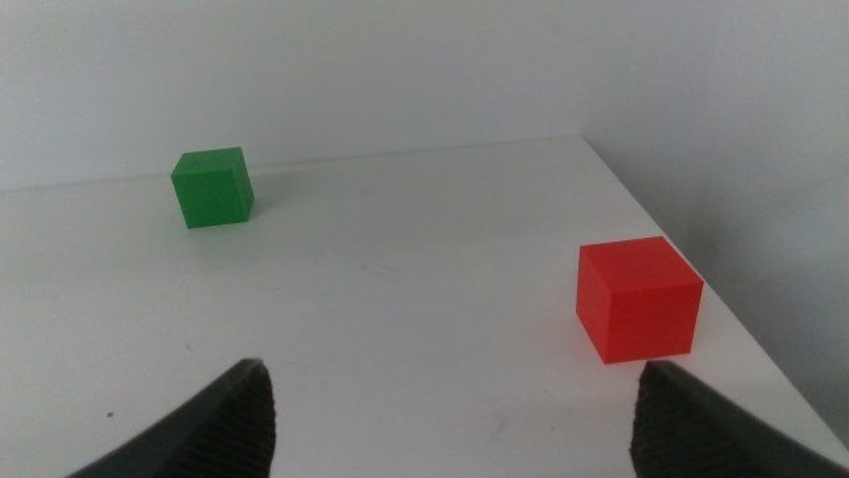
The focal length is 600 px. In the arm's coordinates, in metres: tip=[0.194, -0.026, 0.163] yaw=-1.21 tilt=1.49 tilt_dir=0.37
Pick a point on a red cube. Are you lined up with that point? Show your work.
Red cube: at (637, 299)
Where the gripper would land, going straight down: below the picture
Error right in the picture ≈ 0.096 m
Error up in the picture ≈ 0.181 m
Picture right, in the arm's axes = (cos(yaw), sin(yaw)) = (cos(-1.21), sin(-1.21)) = (0.353, -0.936)
Picture up, in the arm's axes = (-sin(yaw), cos(yaw)) = (0.936, 0.353)
Move = error right × picture right + error up × picture up = 0.096 × (0.353, -0.936) + 0.181 × (0.936, 0.353) = (0.203, -0.026) m
Goal = tip + move = (0.194, -0.026) + (0.203, -0.026) = (0.397, -0.052) m
Length of the move = √(0.203² + (-0.026)²) = 0.205 m
Lined up (within 0.02 m)? 0.205 ≥ 0.02, so no
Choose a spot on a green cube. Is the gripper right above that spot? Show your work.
Green cube: at (212, 187)
Where the gripper would land, going straight down: below the picture
Error right in the picture ≈ -0.193 m
Error up in the picture ≈ 0.383 m
Picture right, in the arm's axes = (cos(yaw), sin(yaw)) = (cos(-1.21), sin(-1.21)) = (0.353, -0.936)
Picture up, in the arm's axes = (-sin(yaw), cos(yaw)) = (0.936, 0.353)
Move = error right × picture right + error up × picture up = -0.193 × (0.353, -0.936) + 0.383 × (0.936, 0.353) = (0.290, 0.316) m
Goal = tip + move = (0.194, -0.026) + (0.290, 0.316) = (0.484, 0.290) m
Length of the move = √(0.290² + 0.316²) = 0.429 m
Lined up (within 0.02 m)? 0.429 ≥ 0.02, so no
